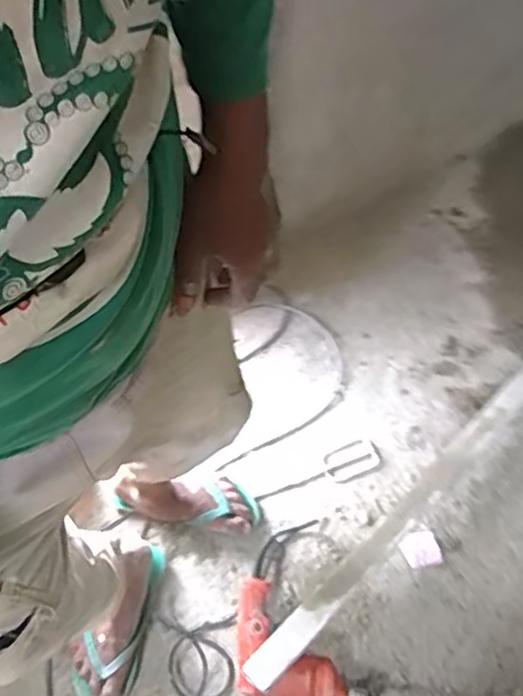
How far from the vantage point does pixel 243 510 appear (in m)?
1.196

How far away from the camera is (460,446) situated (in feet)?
4.076

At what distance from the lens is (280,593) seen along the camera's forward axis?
1.156m

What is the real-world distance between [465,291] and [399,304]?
0.141m

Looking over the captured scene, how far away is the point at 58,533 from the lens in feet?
2.280

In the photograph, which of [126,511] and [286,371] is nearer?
[126,511]

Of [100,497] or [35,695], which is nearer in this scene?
[35,695]

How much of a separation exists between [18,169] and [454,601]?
1.106 meters

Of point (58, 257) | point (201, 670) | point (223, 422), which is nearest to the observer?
point (58, 257)

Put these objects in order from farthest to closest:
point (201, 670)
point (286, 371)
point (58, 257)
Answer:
point (286, 371)
point (201, 670)
point (58, 257)

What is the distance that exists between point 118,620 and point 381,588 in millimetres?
435

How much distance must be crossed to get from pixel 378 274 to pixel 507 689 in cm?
80.2

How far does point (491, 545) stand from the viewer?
119.1 cm

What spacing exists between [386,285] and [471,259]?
20.5 centimetres

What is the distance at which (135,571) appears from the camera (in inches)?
42.42

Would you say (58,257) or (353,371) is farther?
(353,371)

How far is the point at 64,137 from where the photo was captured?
232mm

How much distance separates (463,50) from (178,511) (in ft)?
4.486

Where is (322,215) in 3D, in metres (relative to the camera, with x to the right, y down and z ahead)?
(0.131, -0.283, 1.471)

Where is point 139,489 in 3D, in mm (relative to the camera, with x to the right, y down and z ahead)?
(-202, 235, 1139)

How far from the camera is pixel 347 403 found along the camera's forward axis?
132.6 centimetres

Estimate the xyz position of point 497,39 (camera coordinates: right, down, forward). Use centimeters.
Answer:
(57.9, -75.7, 170.2)

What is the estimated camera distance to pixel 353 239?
1.485 m
